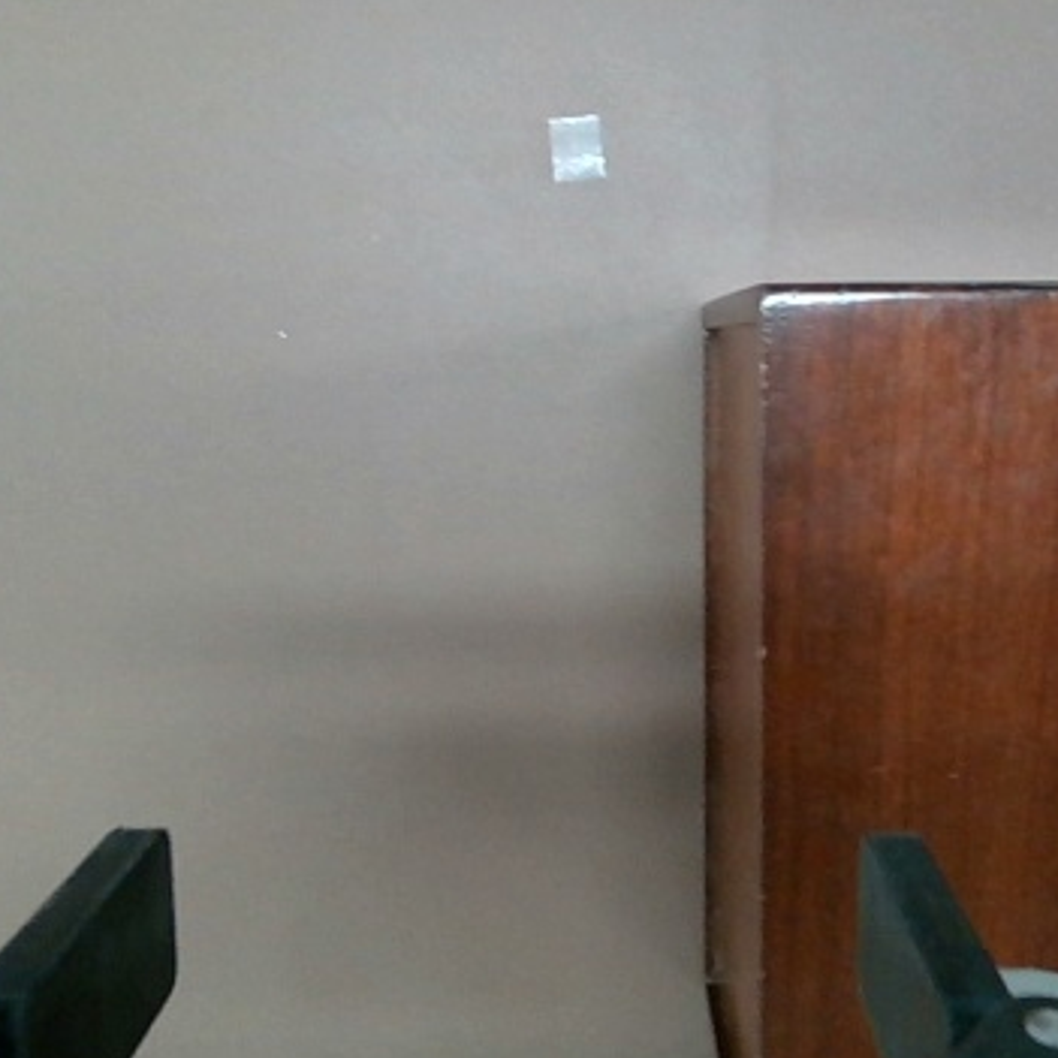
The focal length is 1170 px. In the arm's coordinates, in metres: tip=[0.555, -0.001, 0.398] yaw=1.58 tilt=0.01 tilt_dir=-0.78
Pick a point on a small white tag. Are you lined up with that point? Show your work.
Small white tag: at (574, 134)
Spot straight below the gripper: (581, 481)
Error right in the image ≈ 0.000 m
Error up in the image ≈ 0.165 m
Image right, in the arm's axes = (cos(yaw), sin(yaw)) = (cos(1.58), sin(1.58)) = (-0.009, 1.000)
Image up, in the arm's axes = (-sin(yaw), cos(yaw)) = (-1.000, -0.009)
Move = error right · image right + error up · image up = 0.000 · (-0.009, 1.000) + 0.165 · (-1.000, -0.009) = (-0.165, -0.001) m
Target = tip + move = (0.555, -0.001) + (-0.165, -0.001) = (0.390, -0.002) m
Length of the move = √((-0.165)² + (-0.001)²) = 0.165 m
Lined up (within 0.02 m)? 0.165 ≥ 0.02, so no
